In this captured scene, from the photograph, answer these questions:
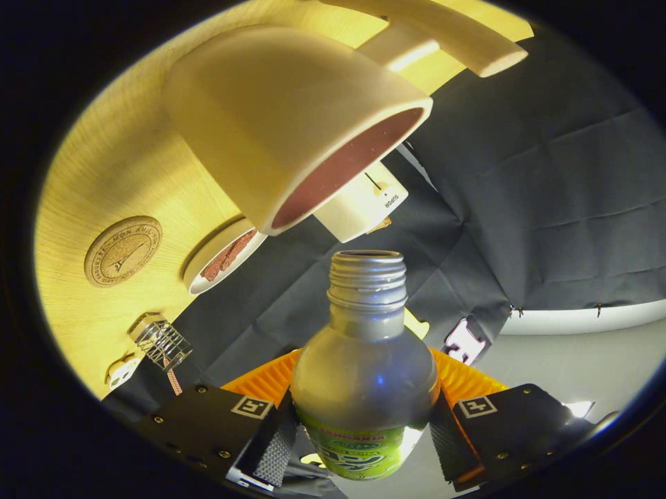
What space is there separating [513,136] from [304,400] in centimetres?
115.7

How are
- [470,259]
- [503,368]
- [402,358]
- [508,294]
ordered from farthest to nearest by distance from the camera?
[503,368] → [508,294] → [470,259] → [402,358]

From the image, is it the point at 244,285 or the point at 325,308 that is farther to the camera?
the point at 325,308

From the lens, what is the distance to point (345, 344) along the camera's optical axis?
7.9 cm

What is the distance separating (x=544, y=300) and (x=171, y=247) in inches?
69.04

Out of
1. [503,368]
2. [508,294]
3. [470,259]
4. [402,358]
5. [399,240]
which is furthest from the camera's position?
[503,368]

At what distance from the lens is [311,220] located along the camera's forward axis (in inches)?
29.39

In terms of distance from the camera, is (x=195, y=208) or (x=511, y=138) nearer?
(x=195, y=208)

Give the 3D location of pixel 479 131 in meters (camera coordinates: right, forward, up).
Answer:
(0.610, 0.709, 0.612)

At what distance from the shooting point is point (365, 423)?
0.060 metres

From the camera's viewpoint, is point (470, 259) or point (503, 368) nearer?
point (470, 259)

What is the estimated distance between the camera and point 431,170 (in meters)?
0.982

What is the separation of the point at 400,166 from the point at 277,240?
649 millimetres

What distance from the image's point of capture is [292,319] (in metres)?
0.676

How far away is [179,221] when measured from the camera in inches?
7.12

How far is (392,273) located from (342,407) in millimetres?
62

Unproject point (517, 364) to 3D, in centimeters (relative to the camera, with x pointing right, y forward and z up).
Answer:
(159.3, 125.9, -117.9)

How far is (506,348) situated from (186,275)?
2.429 metres

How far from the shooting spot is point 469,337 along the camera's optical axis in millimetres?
951

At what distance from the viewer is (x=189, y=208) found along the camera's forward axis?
0.179 meters

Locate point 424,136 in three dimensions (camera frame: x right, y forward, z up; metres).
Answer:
(0.401, 0.869, 0.613)

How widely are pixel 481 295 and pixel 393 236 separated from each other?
68.3cm

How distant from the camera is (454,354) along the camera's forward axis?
2.955 ft
